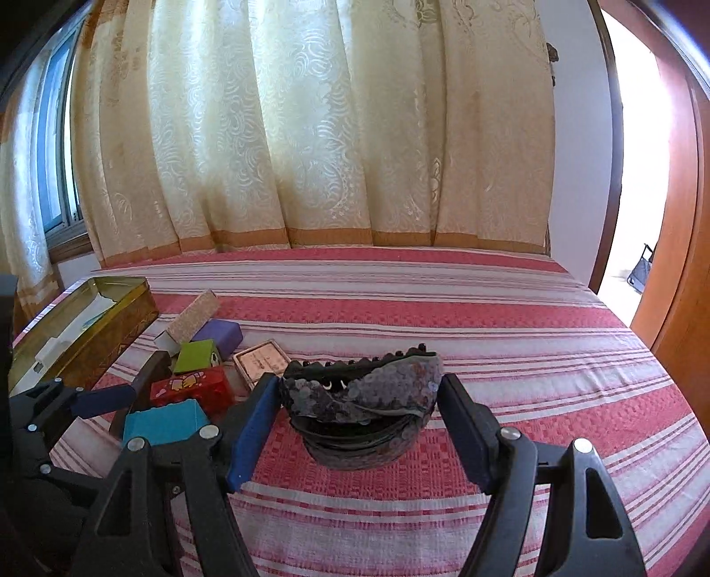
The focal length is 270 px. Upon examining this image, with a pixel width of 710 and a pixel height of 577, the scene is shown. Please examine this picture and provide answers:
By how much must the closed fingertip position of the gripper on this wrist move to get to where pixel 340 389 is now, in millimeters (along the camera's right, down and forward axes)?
(-8, -4, -25)

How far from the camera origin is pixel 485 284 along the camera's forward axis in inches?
13.79

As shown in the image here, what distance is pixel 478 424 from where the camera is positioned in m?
0.07

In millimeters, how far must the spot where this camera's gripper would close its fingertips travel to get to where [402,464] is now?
70

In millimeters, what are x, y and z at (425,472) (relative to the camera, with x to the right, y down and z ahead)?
(41, 102, 143)

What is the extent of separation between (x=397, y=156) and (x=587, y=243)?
525 millimetres

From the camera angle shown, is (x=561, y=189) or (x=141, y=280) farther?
(x=561, y=189)

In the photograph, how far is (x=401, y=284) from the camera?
1.149 feet

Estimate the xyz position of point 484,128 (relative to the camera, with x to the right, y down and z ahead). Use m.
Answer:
(0.205, -0.287, 0.338)

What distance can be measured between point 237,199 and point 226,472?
468 millimetres

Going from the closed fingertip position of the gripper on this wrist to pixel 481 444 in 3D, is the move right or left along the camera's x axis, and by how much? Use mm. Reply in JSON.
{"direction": "right", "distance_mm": 35}

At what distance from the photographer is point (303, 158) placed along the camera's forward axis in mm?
392

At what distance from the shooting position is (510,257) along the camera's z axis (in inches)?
17.23

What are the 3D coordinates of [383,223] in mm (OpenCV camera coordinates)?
(44, -144, 460)

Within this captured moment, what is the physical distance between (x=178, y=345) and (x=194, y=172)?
0.38 m

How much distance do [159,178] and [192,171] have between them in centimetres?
7.1

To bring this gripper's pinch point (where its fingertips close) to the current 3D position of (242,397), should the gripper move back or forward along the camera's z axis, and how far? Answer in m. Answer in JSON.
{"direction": "forward", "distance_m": 0.065}

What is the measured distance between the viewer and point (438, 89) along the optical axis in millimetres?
315

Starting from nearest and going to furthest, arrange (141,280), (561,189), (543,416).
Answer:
(543,416) < (141,280) < (561,189)

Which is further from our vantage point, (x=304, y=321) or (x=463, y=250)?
(x=463, y=250)

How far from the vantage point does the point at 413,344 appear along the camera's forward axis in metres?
0.25

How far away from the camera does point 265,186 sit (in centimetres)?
41.1

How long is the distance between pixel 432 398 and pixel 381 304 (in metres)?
0.21

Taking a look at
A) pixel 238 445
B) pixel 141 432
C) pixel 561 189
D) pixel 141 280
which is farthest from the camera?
pixel 561 189

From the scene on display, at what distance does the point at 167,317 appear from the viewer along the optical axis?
0.29m

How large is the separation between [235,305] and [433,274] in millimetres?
270

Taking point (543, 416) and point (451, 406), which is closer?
point (451, 406)
